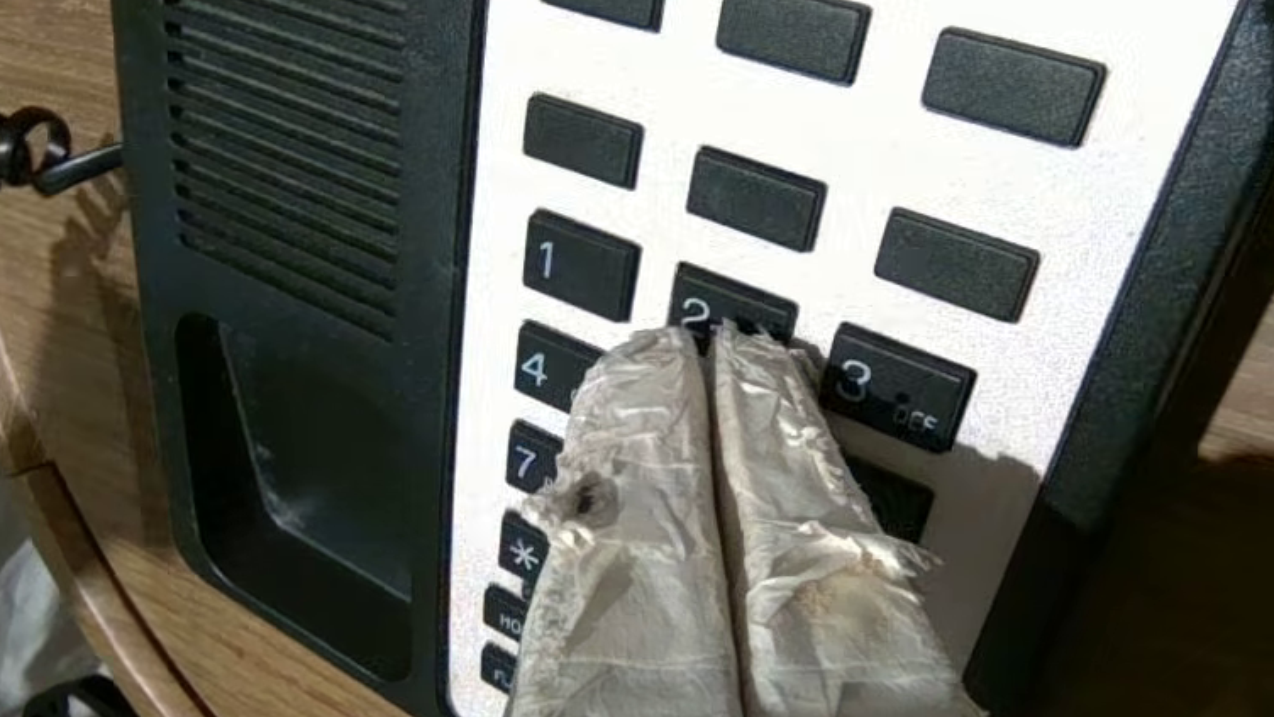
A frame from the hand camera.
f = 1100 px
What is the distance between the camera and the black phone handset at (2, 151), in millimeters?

212 millimeters

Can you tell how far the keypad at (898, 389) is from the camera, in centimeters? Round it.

11 centimeters

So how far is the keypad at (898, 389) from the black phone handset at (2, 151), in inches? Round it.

7 inches

